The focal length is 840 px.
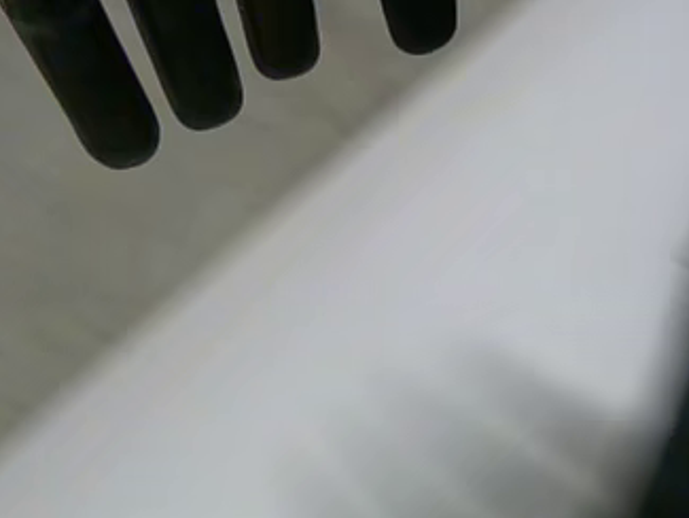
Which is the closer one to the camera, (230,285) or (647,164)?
(647,164)

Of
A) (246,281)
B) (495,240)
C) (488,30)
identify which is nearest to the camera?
(495,240)

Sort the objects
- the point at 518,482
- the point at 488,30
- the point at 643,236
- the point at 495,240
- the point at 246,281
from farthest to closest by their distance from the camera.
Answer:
the point at 488,30 > the point at 246,281 > the point at 495,240 > the point at 643,236 > the point at 518,482

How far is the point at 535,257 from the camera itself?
32.5cm

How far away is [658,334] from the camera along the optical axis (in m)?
0.24

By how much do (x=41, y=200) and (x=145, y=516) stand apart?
0.30 metres

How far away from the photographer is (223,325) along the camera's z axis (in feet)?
1.65

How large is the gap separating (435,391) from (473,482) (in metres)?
0.05

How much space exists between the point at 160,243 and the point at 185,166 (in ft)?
0.19

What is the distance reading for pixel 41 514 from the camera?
1.473ft

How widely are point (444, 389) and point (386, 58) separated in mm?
417

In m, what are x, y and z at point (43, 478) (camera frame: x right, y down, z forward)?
(-0.173, 0.127, 0.493)

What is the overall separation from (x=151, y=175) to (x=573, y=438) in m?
0.45

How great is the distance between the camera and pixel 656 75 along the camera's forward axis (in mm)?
386

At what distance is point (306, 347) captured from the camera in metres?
0.40

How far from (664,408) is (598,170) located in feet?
0.50

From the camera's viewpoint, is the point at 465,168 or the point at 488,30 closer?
the point at 465,168

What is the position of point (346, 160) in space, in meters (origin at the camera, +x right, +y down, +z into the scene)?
(0.002, -0.074, 0.624)

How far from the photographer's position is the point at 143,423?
1.504 feet

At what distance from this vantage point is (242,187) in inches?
25.08

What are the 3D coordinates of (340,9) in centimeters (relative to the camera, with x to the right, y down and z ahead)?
(-0.3, -19.1, 63.9)

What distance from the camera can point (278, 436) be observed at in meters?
0.35

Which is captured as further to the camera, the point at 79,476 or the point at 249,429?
the point at 79,476
